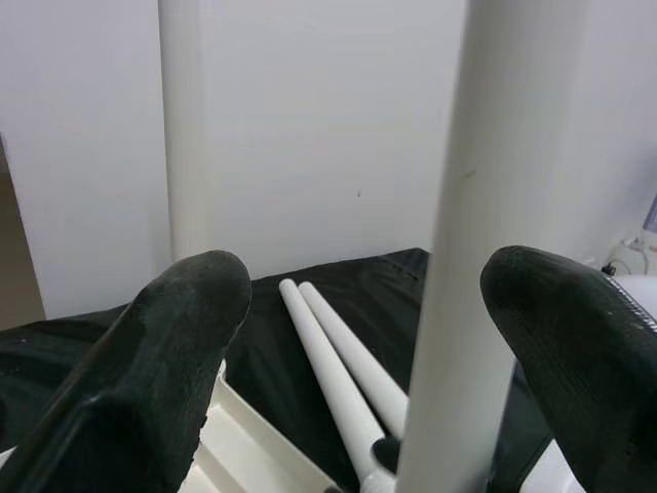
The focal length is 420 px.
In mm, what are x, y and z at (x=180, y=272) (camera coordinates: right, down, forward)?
(-29, 5, 78)

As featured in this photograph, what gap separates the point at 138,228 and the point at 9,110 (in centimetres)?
16.7

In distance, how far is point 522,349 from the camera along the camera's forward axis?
0.08 m

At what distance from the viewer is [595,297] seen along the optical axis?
0.226 ft

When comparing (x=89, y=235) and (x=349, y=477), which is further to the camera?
(x=89, y=235)

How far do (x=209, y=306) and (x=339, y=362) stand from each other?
390 millimetres

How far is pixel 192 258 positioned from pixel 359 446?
12.25 inches

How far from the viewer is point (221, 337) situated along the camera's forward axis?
84 mm

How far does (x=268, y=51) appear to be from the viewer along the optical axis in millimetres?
538

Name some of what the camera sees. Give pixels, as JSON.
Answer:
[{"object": "upright table leg", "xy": [482, 205]}]

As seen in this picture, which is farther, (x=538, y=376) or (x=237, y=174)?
(x=237, y=174)

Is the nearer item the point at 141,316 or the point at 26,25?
the point at 141,316

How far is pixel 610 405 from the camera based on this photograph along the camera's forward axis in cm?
6.1

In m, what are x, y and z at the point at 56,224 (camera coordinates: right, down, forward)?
(-0.301, -0.023, 0.450)

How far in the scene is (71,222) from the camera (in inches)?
18.01

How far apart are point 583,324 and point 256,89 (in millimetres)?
543

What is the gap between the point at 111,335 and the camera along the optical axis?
0.06m

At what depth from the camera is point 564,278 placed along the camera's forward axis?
3.00 inches
